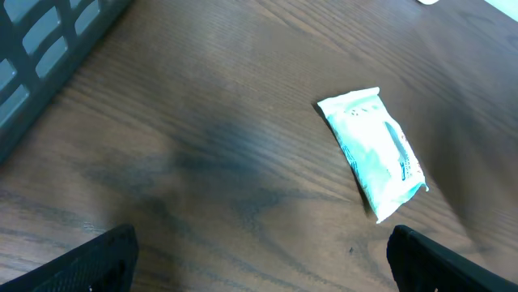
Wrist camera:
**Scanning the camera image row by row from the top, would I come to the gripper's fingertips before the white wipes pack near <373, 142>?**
No.

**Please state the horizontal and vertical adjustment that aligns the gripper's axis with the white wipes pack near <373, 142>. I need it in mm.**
Move 106 millimeters to the right and 32 millimeters down.

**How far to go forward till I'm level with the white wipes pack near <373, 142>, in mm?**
About 152 millimeters, forward only.

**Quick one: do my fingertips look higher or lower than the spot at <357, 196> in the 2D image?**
The fingertips are lower in the 2D image.

